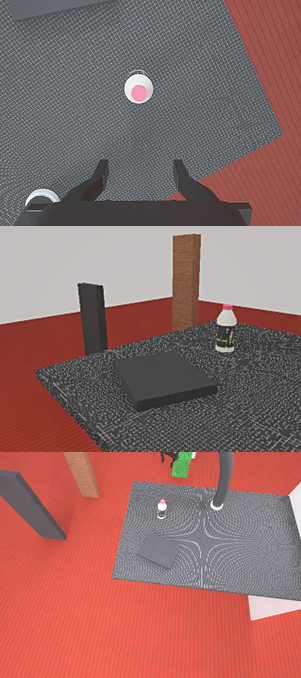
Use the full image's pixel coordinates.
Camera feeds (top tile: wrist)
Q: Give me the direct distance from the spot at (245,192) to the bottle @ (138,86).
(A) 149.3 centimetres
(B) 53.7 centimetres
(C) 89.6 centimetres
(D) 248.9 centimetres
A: A
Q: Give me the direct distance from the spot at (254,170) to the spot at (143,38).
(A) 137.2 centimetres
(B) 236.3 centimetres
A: A
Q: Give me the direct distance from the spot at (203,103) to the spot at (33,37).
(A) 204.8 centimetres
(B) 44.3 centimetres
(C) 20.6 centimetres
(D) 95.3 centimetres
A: B
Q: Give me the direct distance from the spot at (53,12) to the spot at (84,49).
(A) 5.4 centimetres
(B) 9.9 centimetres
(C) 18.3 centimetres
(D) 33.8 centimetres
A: B
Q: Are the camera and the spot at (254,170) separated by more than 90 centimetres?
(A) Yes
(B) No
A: A
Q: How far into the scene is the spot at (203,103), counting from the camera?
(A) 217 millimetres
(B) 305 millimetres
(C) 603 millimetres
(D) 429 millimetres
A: C
